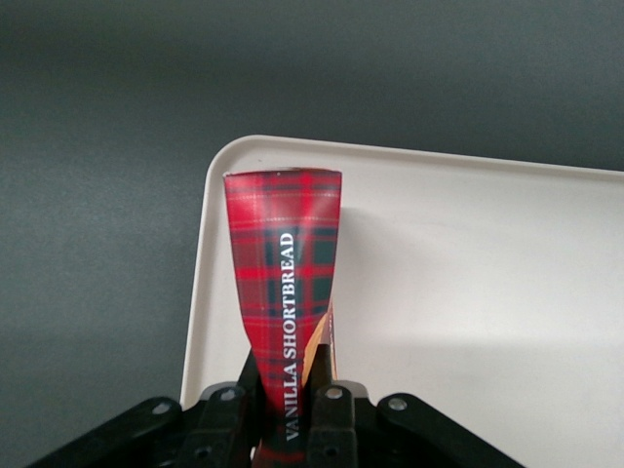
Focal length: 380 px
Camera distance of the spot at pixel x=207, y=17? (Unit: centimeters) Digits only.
27.8
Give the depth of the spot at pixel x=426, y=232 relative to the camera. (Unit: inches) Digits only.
10.5
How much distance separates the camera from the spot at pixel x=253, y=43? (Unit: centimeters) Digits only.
27.8
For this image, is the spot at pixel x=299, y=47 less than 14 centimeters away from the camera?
No
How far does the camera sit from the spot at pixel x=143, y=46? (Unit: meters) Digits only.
0.273
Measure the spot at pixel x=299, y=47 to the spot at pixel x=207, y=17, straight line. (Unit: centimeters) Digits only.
7.2
